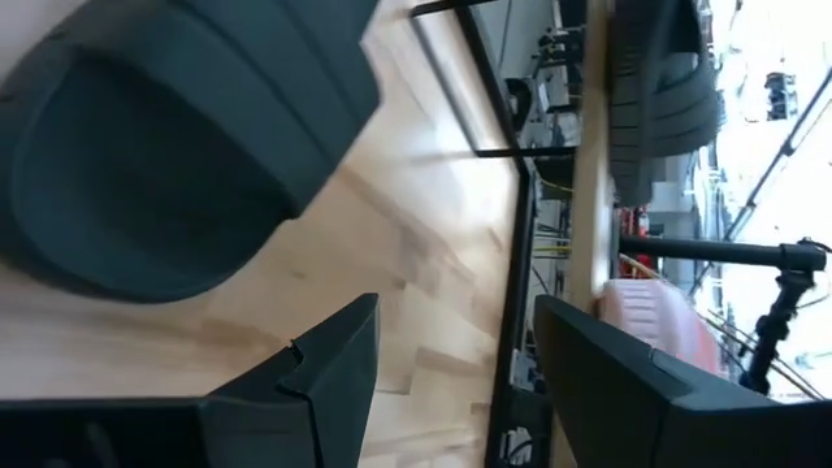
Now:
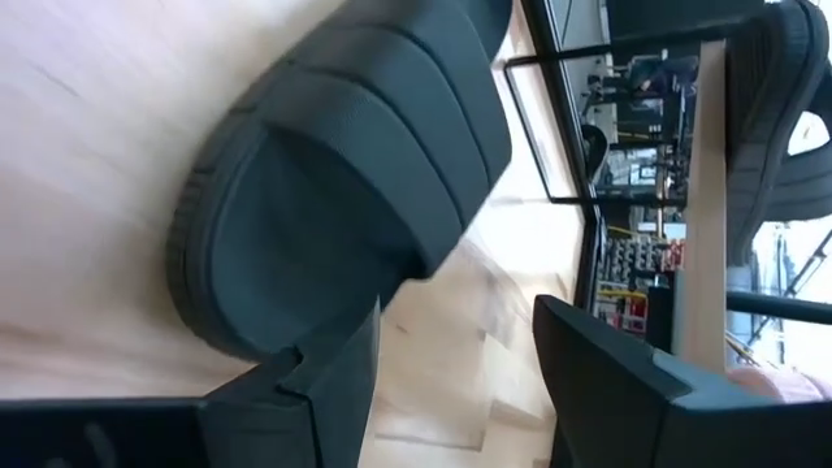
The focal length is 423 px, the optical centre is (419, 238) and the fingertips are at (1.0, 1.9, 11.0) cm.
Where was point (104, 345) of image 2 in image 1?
out of view
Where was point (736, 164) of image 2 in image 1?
[614, 98]
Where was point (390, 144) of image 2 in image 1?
[225, 76]
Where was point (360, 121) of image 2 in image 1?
[186, 49]
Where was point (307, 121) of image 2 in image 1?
[123, 47]
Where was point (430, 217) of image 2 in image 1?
[291, 158]
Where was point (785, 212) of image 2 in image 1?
[667, 146]
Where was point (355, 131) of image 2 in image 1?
[181, 60]
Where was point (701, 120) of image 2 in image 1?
[586, 57]
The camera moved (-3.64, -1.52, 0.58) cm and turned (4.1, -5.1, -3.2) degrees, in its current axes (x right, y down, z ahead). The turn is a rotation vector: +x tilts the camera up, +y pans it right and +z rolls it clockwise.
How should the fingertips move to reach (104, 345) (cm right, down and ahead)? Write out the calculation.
Same point in image 1: out of view, so can't triangulate
Depth: about 10.7 cm
Right of the camera = (x - centre x) * depth / focal length = (104 - 419) * 10.7 / 423 = -8.0 cm
Down from the camera = (y - centre y) * depth / focal length = (345 - 238) * 10.7 / 423 = 2.7 cm
From the fingertips = (right, down, depth) - fingertips = (-8.0, 2.7, 10.7) - (1.0, 1.9, 11.0) = (-9.0, 0.8, -0.3) cm
Between the fingers? no
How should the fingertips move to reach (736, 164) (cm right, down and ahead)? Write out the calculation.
Same point in image 1: (614, 98)
Lens distortion: small
Without the rotation = (614, 98) rotated by (-4.1, 5.1, 3.2) degrees = (664, 137)
Disparity in x = 664 - 736 = -72 px
Pixels from centre = 664 - 419 = 245 px
Depth = (focal length * move right - pixels from centre * move ahead) / disparity = (423 * (-3.64) - 245 * 0.58) / (-72) = (-1539.72 - 142.1) / (-72) = -1681.82 / (-72) = 23.4 cm
Right of the camera: about 17.8 cm
Down from the camera: about -4.1 cm
From the fingertips = (right, down, depth) - fingertips = (17.8, -4.1, 23.4) - (1.0, 1.9, 11.0) = (16.8, -6.0, 12.4) cm
Between the fingers? no
